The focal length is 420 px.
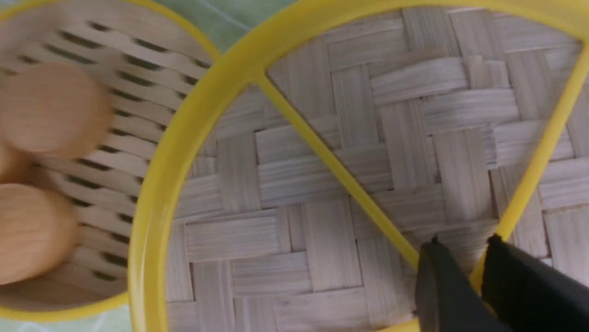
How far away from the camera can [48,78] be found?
278mm

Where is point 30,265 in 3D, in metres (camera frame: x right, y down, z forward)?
(-0.160, 0.059, 0.253)

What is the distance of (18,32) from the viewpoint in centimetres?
30.3

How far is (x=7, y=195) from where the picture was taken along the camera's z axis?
0.828 ft

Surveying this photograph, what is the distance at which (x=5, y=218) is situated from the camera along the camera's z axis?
9.89 inches

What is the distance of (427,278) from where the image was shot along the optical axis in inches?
4.08

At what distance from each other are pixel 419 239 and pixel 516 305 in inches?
2.01

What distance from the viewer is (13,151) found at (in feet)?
0.886

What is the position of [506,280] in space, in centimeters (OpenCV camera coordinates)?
(5.3, 2.8, 10.6)

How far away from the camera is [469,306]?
0.082 metres

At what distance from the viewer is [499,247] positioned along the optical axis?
0.366 feet

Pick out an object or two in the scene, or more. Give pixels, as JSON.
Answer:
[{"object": "lid", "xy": [322, 184]}]

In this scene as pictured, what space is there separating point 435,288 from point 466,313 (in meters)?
0.012
